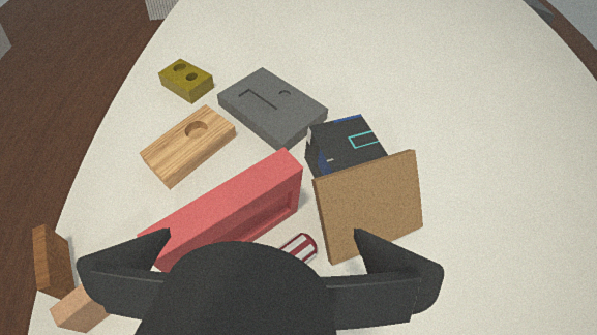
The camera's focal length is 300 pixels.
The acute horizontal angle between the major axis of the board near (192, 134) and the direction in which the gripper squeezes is 48 deg.
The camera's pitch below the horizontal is 56 deg.
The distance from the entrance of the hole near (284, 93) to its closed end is 0.4 centimetres.
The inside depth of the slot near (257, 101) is 0.4 centimetres.
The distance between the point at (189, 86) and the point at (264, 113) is 9.6 centimetres.
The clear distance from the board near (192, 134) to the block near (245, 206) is 6.6 centimetres.
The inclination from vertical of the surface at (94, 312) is 0 deg.
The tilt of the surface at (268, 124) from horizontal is 1 deg.
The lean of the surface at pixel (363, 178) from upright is 46 deg.
